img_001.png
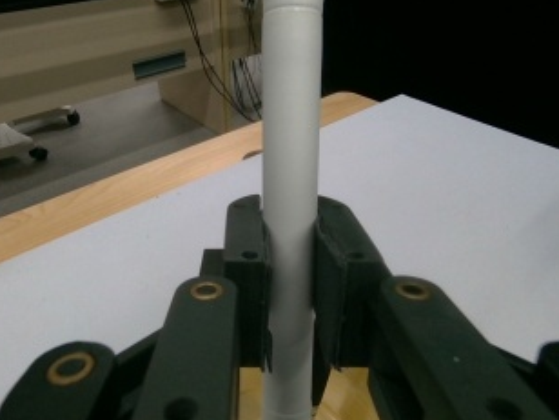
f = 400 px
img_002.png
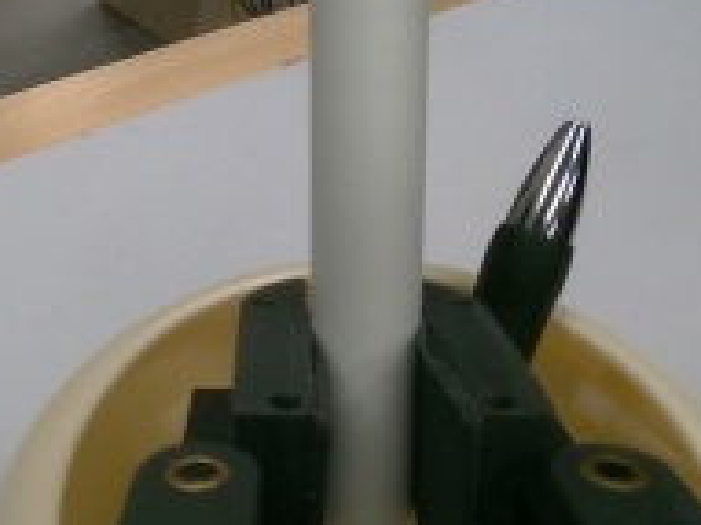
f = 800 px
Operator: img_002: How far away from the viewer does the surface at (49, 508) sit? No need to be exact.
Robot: about 9 cm
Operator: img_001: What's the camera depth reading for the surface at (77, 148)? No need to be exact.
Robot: about 168 cm
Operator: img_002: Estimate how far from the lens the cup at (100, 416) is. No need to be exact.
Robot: about 10 cm
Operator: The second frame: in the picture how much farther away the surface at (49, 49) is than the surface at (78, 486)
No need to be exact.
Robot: about 173 cm
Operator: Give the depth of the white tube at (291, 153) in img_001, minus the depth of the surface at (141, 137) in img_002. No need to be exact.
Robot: -26 cm
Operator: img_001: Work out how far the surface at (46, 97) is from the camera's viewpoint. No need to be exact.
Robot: about 120 cm
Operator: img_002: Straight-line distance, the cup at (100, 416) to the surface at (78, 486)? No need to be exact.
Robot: about 1 cm
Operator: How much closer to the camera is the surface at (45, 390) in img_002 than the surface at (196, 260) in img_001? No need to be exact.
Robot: 8 cm
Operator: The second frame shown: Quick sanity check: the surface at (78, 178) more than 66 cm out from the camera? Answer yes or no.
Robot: no
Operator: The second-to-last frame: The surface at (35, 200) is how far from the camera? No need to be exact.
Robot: about 137 cm
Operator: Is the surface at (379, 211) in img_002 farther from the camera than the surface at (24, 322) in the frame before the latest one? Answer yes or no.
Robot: no
